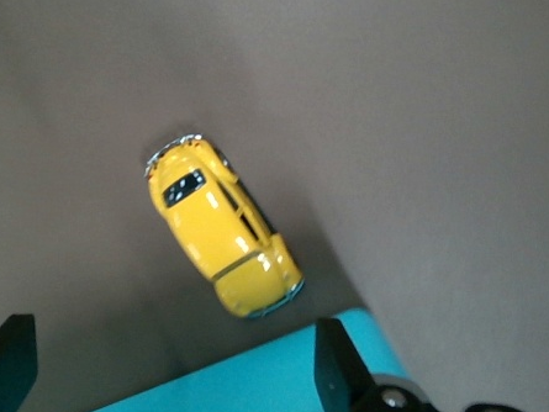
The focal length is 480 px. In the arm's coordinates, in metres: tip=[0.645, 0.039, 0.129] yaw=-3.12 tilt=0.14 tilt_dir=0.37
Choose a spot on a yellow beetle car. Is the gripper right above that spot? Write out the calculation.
Yellow beetle car: pixel (215, 220)
Spot straight below the gripper: (210, 241)
Offset right in the picture ≈ 0.002 m
Offset up in the picture ≈ 0.012 m
Picture right, in the arm's axes = (cos(yaw), sin(yaw)) = (cos(-3.12), sin(-3.12)) = (-1.000, -0.022)
Picture up, in the arm's axes = (-sin(yaw), cos(yaw)) = (0.022, -1.000)
Move = offset right · picture right + offset up · picture up = 0.002 · (-1.000, -0.022) + 0.012 · (0.022, -1.000) = (-0.002, -0.012) m
Target = tip + move = (0.645, 0.039) + (-0.002, -0.012) = (0.643, 0.027) m
Length of the move = √((-0.002)² + (-0.012)²) = 0.012 m
Lined up (within 0.02 m)? 0.012 < 0.02, so yes
